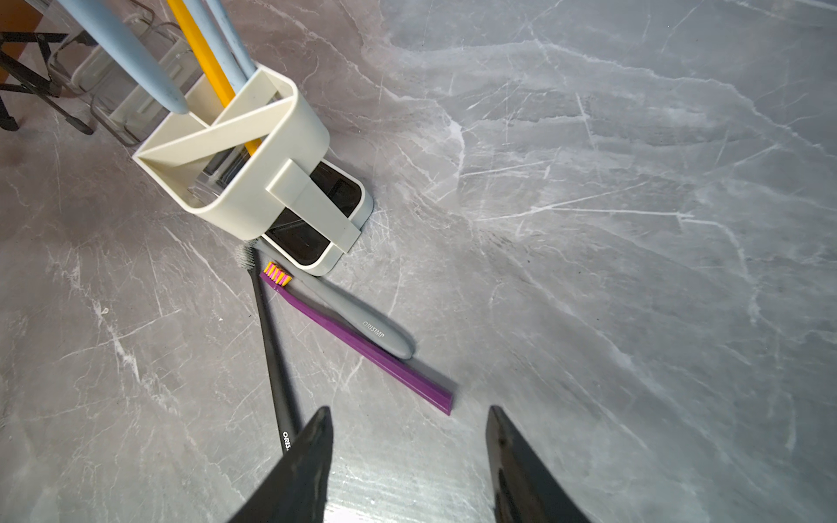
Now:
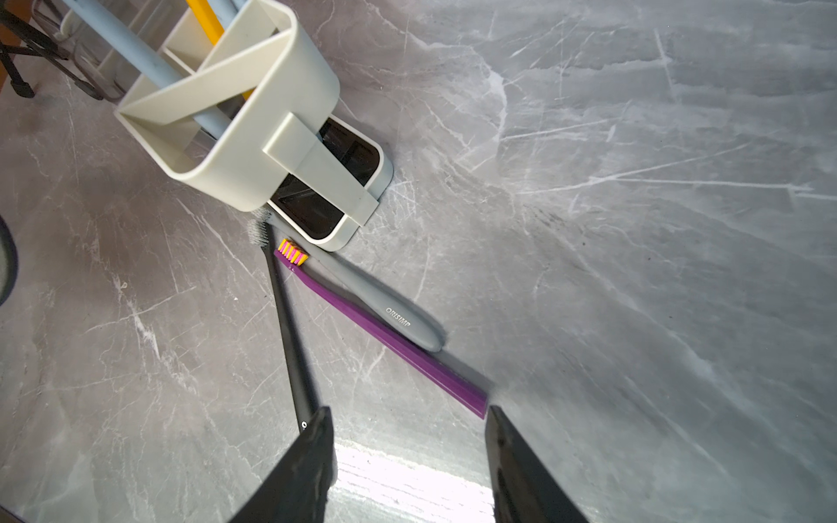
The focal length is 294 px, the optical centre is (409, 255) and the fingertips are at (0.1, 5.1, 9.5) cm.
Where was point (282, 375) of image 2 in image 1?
[264, 390]
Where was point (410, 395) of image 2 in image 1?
[385, 400]
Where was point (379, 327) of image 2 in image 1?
[358, 339]
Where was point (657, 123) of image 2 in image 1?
[580, 165]
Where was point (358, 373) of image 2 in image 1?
[337, 383]
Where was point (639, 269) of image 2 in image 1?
[572, 281]
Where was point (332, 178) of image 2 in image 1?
[323, 212]
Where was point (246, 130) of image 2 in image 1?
[254, 173]
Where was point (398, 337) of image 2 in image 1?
[375, 348]
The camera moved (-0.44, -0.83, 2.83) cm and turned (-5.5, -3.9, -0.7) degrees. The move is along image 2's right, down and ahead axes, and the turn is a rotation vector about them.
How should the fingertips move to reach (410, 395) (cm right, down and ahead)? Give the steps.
In image 1: (385, 400)
Lens distortion: small
Corrected for the turn = (385, 400) rotated by (5.5, 3.9, 0.7) degrees = (404, 366)
Shift in y = 366 - 395 = -29 px
Pixels from centre = 366 - 255 = 111 px
Depth = (focal length * move down - pixels from centre * move ahead) / shift = (294 * (-0.83) - 111 * 2.83) / (-29) = (-244.02 - 314.13) / (-29) = -558.15 / (-29) = 19.2 cm
Right of the camera ~ 0.1 cm
Down from the camera ~ 8.5 cm
Offset = (right, down, depth) - fingertips = (0.1, 8.5, 19.2) - (0.1, 5.1, 9.5) = (0.0, 3.4, 9.7) cm
Would closing now pinch that exact spot? no
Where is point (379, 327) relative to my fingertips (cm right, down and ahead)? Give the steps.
In image 1: (358, 339)
Lens distortion: small, but non-square pixels can throw off triangulation
Depth by eye ~ 18.9 cm
Right of the camera ~ -1.9 cm
Down from the camera ~ 4.4 cm
Offset = (right, down, depth) - fingertips = (-1.9, 4.4, 18.9) - (0.1, 5.1, 9.5) = (-2.0, -0.7, 9.4) cm
Would closing now pinch that exact spot? no
